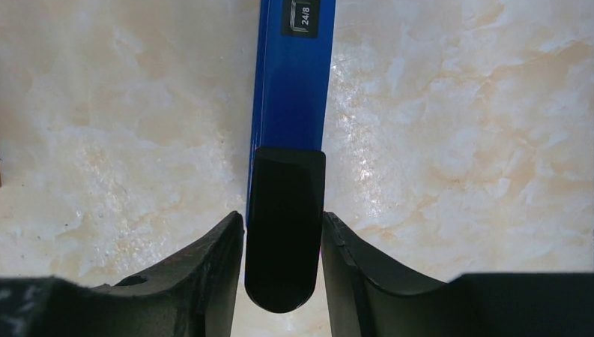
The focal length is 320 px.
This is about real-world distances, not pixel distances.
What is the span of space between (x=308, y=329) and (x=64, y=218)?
0.163 metres

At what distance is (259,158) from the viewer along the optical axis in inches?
4.57

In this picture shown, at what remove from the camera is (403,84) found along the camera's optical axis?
6.42 inches

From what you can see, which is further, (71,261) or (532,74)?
(71,261)

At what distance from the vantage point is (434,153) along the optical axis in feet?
0.576

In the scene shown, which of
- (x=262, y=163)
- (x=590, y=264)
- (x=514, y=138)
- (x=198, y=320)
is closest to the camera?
(x=198, y=320)

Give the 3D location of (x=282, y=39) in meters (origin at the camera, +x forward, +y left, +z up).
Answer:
(0.112, 0.005, 0.044)

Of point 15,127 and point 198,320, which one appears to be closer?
point 198,320

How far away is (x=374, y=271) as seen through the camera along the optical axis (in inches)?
3.09

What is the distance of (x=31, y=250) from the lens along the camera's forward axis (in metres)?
0.184

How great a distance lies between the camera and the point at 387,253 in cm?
19.5

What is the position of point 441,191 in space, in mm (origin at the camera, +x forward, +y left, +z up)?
(183, -81, -13)

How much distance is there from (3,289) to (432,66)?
0.173 m

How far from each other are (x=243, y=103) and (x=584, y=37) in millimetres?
170

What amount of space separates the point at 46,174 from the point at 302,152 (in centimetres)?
14.6

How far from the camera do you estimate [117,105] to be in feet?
0.524

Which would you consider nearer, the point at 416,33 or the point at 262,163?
the point at 262,163

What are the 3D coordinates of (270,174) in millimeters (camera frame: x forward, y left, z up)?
(117, 10, -2)

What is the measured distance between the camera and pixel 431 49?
15.8 cm

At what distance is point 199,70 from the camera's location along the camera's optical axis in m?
0.157

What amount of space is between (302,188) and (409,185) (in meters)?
0.086

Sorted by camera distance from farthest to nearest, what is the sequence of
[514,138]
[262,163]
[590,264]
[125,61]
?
[590,264]
[514,138]
[125,61]
[262,163]
